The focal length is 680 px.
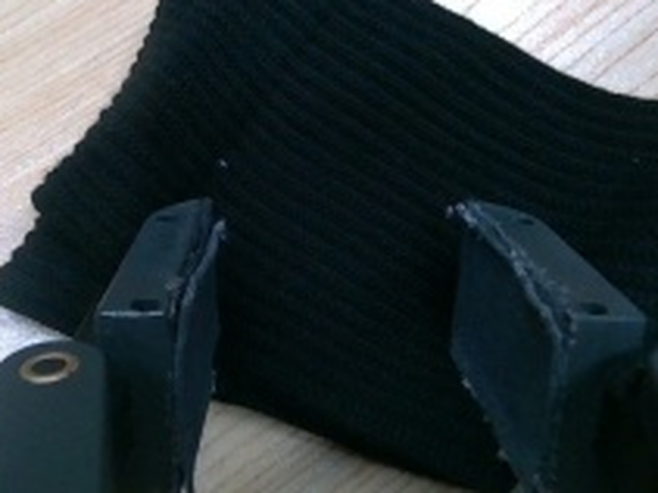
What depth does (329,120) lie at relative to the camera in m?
0.107

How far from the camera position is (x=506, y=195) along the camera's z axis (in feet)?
0.345

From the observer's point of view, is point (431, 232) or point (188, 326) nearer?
point (188, 326)

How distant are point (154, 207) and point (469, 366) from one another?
0.164 ft

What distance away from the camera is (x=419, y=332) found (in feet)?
0.316

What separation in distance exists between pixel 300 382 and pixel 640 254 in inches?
2.07

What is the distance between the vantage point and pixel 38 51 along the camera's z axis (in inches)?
5.24

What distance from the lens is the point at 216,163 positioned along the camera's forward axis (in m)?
0.104

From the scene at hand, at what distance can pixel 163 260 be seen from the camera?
0.080 m

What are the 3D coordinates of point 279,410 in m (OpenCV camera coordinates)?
(-0.007, 0.023, 0.097)

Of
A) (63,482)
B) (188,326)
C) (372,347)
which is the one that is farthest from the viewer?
(372,347)

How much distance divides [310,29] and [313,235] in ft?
0.122

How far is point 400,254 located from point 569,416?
0.034 m

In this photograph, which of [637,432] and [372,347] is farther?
[372,347]

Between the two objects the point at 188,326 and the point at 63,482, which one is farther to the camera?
the point at 188,326

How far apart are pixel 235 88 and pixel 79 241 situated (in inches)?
1.36

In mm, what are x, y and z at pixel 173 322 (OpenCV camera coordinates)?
(-17, 8, 71)

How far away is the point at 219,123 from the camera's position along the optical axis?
10.5 centimetres

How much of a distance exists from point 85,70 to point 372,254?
0.242 feet

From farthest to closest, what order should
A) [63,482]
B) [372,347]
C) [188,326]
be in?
[372,347]
[188,326]
[63,482]

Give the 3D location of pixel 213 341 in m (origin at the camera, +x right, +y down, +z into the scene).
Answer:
(-0.015, 0.012, 0.089)

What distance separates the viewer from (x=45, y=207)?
9.8 centimetres

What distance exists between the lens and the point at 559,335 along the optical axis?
0.073 meters
